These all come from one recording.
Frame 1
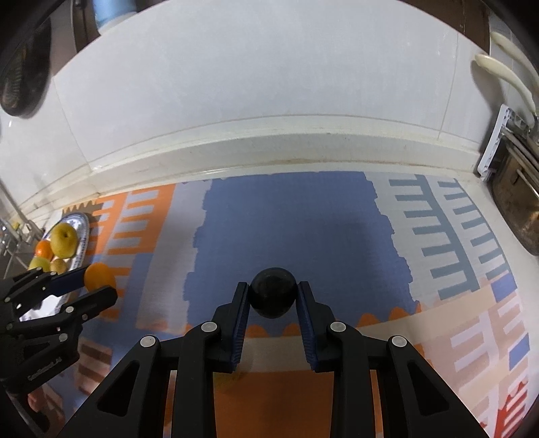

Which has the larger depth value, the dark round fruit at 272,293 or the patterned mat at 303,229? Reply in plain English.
Out of the dark round fruit at 272,293 and the patterned mat at 303,229, the one further from the camera is the patterned mat.
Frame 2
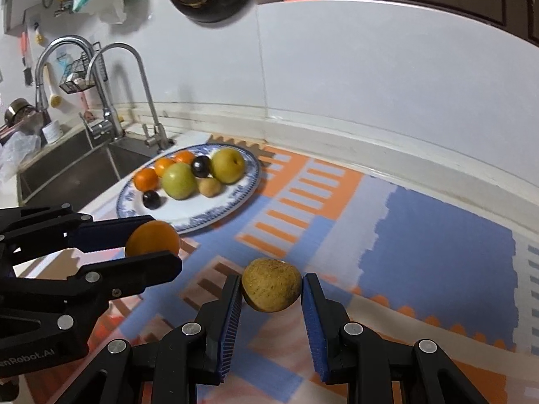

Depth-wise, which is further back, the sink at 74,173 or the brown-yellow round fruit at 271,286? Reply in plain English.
Of the pair the sink at 74,173 and the brown-yellow round fruit at 271,286, the one farther out is the sink.
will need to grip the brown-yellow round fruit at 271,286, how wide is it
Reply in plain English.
In reality, the brown-yellow round fruit at 271,286 is 0.027 meters wide.
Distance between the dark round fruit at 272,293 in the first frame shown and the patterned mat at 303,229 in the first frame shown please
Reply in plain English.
The vector from the dark round fruit at 272,293 in the first frame shown to the patterned mat at 303,229 in the first frame shown has a length of 0.096 meters.
